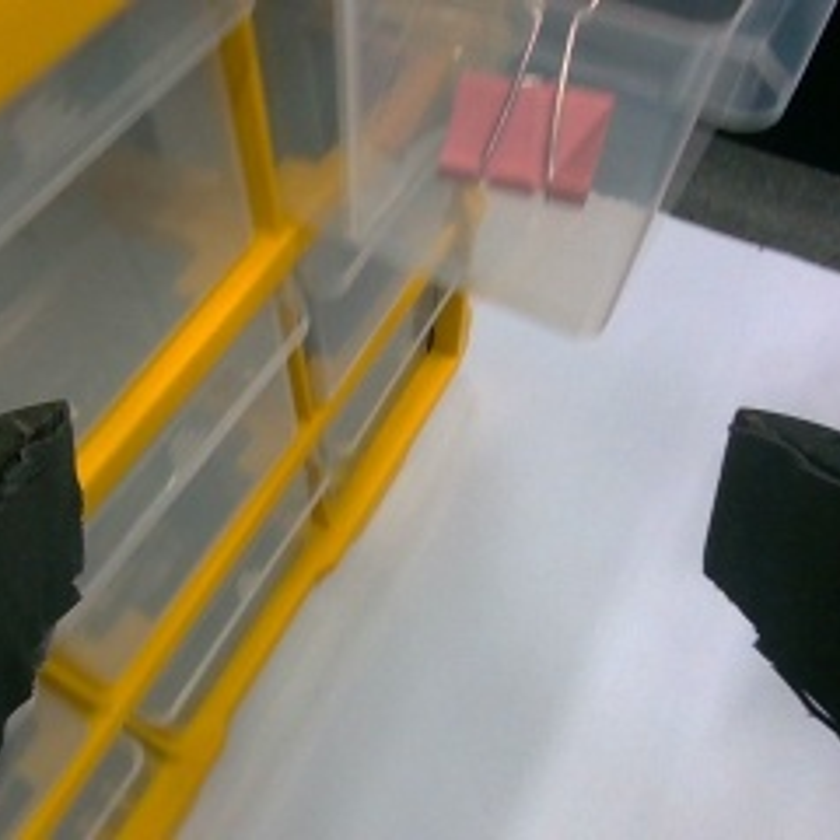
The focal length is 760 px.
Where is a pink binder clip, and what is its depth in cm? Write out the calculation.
Position in the image: (530, 124)
Endpoints: (462, 75), (609, 107)
Apparent span = √((609 - 462)² + (107 - 75)²) = 150 px
True span ≈ 2.8 cm
Distance = focal length · true span / apparent span = 760 · 2.8 / 150 = 14.2 cm
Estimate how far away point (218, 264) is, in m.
0.197
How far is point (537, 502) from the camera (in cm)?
39.6
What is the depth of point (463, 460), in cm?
41.2
